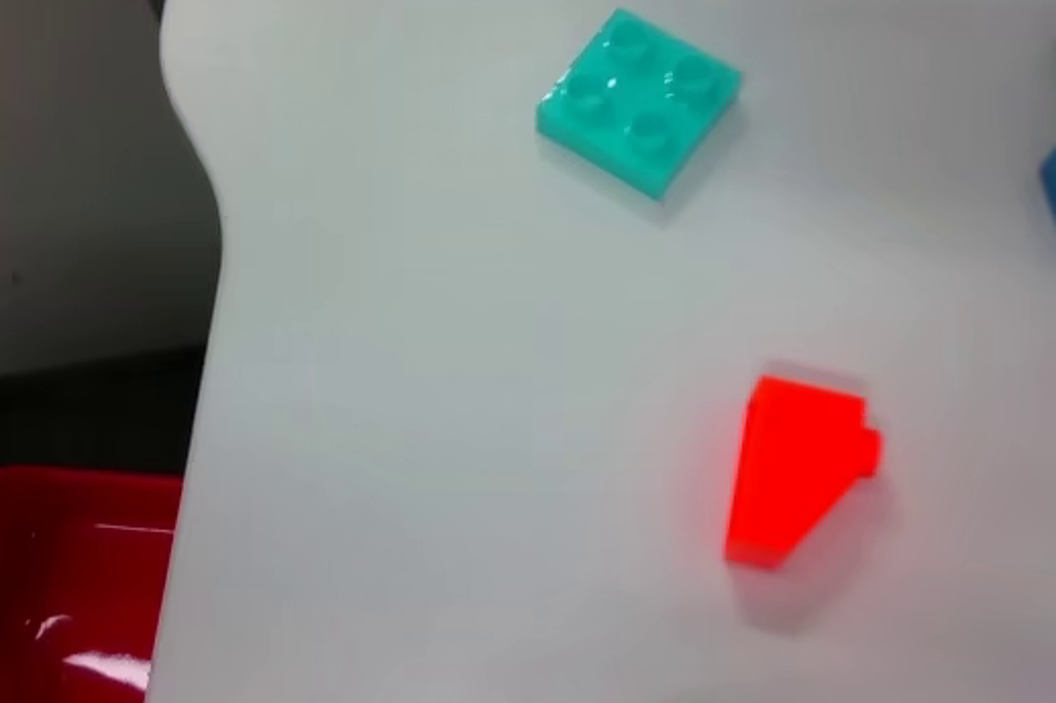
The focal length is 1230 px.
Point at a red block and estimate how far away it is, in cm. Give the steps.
Pixel: (798, 471)
Edge pixels: (793, 551), (821, 386)
Apparent span = √((821 - 793)² + (551 - 386)²) = 167 px
Real span ≈ 3.0 cm
Depth = focal length × real span / apparent span = 1230 × 3.0 / 167 = 22.1 cm
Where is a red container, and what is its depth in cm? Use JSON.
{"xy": [60, 591], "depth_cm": 72.4}
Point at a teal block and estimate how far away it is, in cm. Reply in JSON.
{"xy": [639, 98], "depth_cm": 25.5}
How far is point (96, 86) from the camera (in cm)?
68.2
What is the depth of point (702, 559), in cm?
22.5
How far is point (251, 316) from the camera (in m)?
0.254
